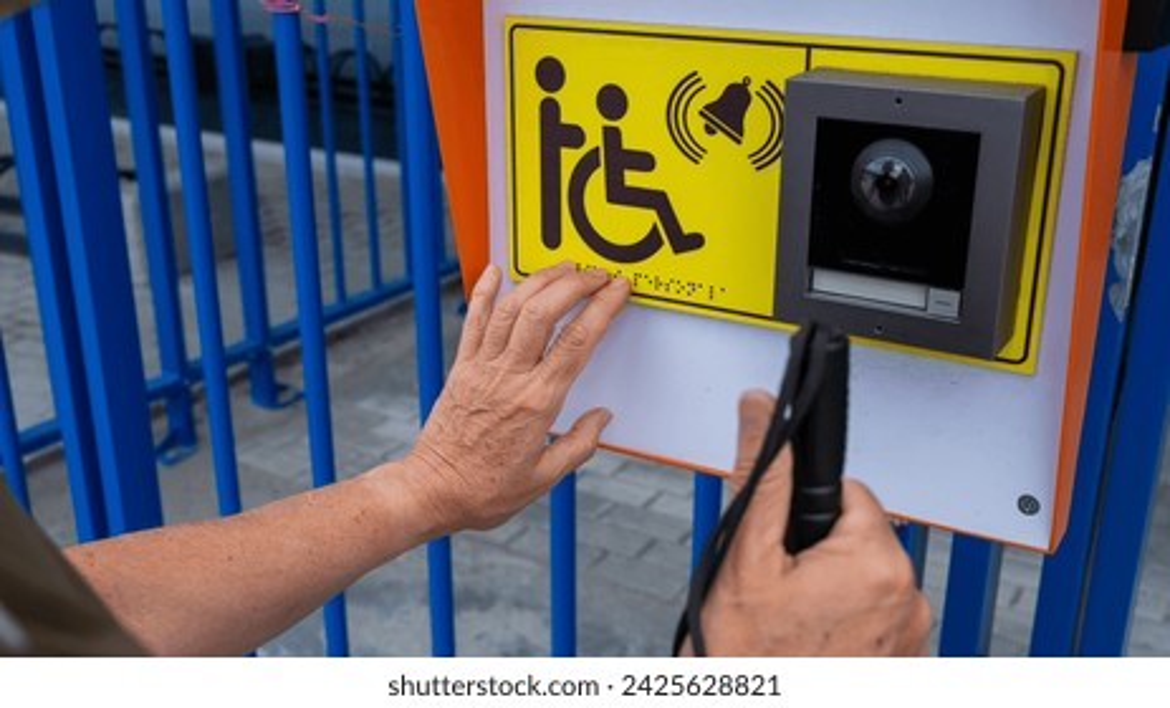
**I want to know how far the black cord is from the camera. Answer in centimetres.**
78.0 cm

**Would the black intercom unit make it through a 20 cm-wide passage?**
Yes

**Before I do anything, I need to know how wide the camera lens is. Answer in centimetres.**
3.9 cm

